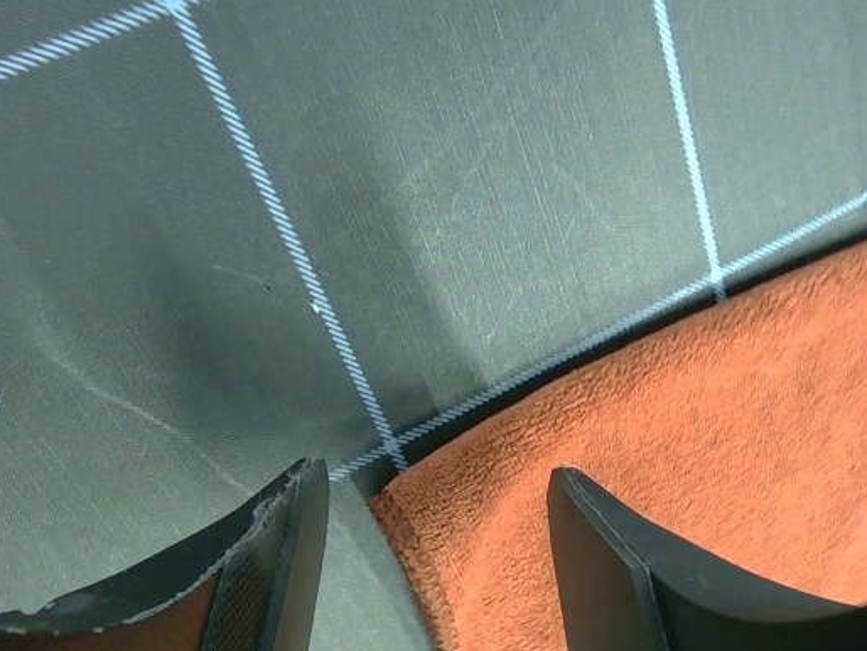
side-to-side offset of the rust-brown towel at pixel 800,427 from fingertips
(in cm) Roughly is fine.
right 12cm
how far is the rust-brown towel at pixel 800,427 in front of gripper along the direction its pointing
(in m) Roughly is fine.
around 0.05m
